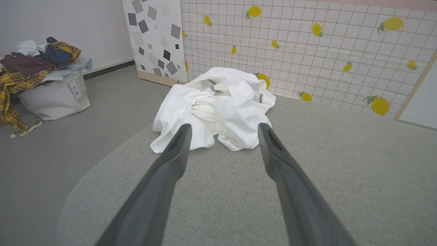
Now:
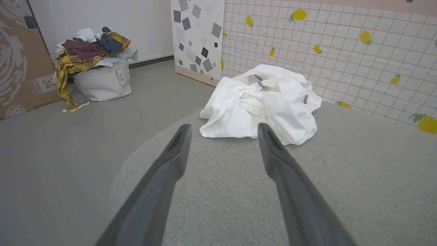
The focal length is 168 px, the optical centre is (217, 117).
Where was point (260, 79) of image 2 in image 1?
[213, 83]
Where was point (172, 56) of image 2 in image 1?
[133, 62]
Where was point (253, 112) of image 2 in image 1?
[207, 119]
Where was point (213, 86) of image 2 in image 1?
hidden
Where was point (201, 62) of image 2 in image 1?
[165, 65]
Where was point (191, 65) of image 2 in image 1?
[154, 69]
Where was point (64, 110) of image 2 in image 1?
[12, 135]
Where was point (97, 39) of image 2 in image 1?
[40, 52]
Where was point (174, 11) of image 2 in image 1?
[129, 14]
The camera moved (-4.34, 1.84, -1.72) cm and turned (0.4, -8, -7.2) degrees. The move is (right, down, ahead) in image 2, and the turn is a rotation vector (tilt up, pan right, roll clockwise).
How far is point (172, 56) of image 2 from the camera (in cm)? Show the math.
In image 1: (133, 62)
Lens distortion: small
Without the rotation = (133, 62) rotated by (-0.4, 8, 7.2) degrees = (168, 58)
Disparity in x = 168 - 172 = -4 px, too small to triangulate
Depth ≈ 198.7 cm
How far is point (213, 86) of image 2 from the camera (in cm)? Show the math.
In image 1: hidden, so can't triangulate
Depth ≈ 142.2 cm
